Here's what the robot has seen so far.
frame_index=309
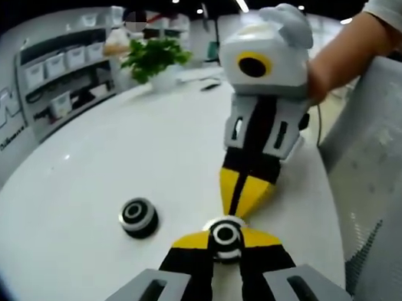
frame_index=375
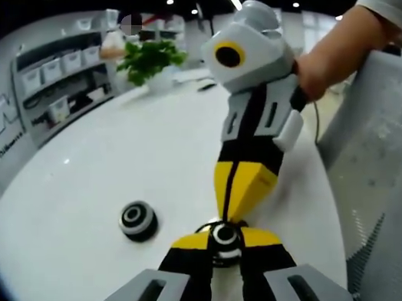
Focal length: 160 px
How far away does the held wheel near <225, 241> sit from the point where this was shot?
4.5 in

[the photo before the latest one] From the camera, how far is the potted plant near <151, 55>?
25.7 in

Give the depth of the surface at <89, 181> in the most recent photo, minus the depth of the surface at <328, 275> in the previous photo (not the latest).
6.9 in

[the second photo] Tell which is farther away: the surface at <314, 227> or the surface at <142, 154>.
The surface at <142, 154>

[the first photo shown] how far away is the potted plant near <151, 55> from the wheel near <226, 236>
31.0 in

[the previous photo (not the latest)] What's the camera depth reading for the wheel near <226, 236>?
4.7 in

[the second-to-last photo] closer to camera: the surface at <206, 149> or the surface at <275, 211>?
The surface at <275, 211>

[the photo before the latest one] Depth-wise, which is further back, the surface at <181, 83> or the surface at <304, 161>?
The surface at <181, 83>

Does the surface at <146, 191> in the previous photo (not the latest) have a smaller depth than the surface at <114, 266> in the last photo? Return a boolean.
False

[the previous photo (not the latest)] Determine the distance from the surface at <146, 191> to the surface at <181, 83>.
34.4 in

